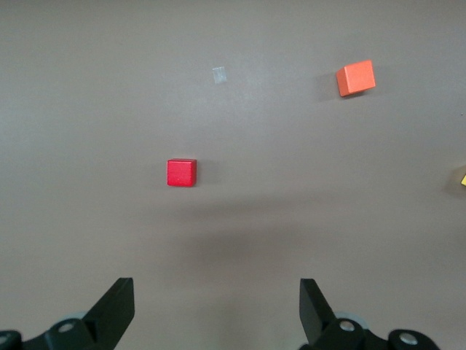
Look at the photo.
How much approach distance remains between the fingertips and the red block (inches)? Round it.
15 inches
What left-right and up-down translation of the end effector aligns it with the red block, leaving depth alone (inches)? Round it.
4 inches to the left / 2 inches up
